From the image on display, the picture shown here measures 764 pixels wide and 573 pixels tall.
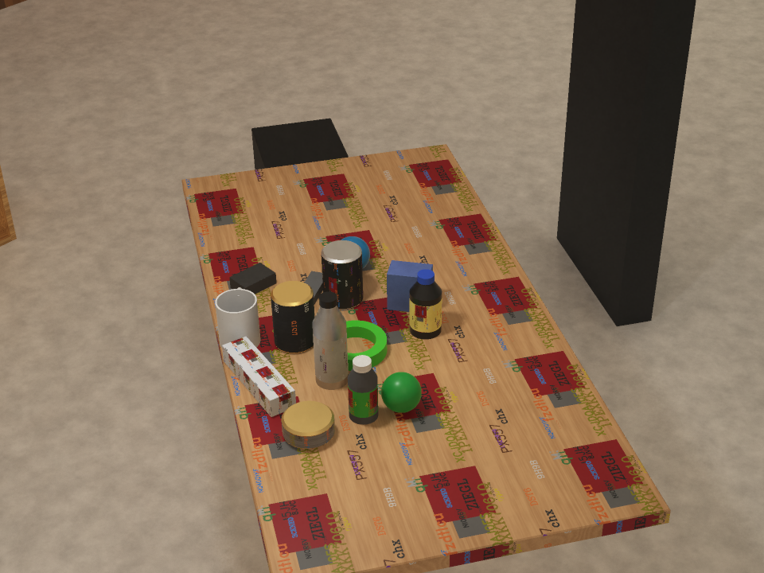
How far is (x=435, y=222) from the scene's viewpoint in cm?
249.0

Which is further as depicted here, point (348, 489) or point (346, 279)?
point (346, 279)

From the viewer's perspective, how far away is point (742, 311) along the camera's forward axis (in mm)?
3446

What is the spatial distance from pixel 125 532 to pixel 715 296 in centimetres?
178.7

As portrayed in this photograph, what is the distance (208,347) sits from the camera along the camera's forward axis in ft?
10.99

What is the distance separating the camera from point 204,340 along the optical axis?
3375 mm

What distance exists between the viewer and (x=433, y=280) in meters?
2.12

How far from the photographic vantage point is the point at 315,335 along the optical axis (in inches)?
79.08

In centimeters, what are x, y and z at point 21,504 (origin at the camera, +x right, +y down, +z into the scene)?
(-84.6, 51.3, 286.7)

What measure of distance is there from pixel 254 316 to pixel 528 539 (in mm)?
638

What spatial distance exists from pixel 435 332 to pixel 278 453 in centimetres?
39.5

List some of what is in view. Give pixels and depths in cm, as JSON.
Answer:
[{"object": "mug", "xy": [237, 316], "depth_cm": 209.9}, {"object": "can", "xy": [308, 424], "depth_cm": 193.8}]

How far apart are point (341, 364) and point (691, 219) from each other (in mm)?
2118

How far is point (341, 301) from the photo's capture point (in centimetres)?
223.2

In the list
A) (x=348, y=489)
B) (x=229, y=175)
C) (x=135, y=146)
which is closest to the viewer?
(x=348, y=489)

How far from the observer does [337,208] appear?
2.54 m

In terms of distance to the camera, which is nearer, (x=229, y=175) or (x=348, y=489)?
(x=348, y=489)

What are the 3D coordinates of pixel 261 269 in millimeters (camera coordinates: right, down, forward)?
(-229, -32, 2314)
